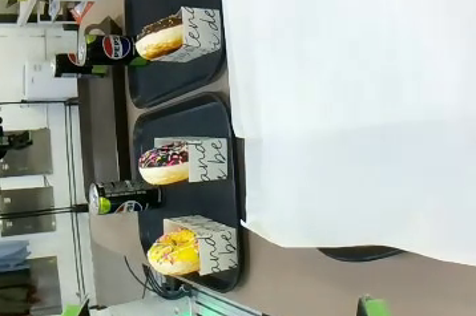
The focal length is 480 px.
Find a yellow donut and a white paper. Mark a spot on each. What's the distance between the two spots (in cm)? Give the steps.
Yellow donut: pixel (173, 255), depth ≈ 59.0 cm
White paper: pixel (371, 116), depth ≈ 35.9 cm
Offset in the image plane ≈ 21.9 cm
Depth offset = 59.0 - 35.9 = 23.1 cm
Straight-line distance = sqrt(offset in the image plane^2 + depth offset^2) = sqrt(21.9^2 + 23.1^2) = 31.8 cm
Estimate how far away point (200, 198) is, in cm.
64.1
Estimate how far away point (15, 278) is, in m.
3.435
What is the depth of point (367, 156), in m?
0.369
